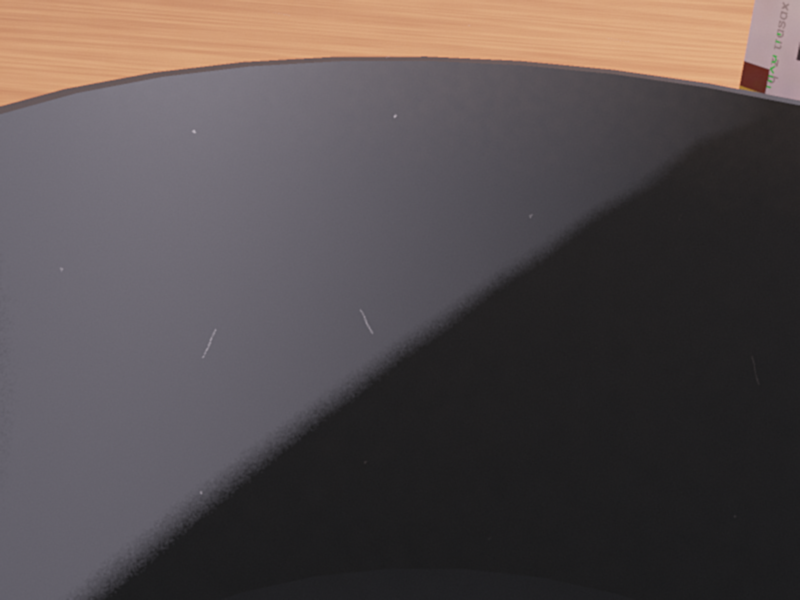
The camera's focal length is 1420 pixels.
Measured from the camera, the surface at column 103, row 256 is 24cm away.
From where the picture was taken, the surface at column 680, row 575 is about 29cm away.
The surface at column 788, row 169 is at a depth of 26cm.
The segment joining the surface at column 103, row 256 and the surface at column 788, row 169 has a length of 12cm.
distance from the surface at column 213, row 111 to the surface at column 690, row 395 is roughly 11cm
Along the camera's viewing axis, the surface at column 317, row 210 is 26cm out.
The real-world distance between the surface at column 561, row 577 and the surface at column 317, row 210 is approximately 10cm.
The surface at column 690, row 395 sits 28cm from the camera.
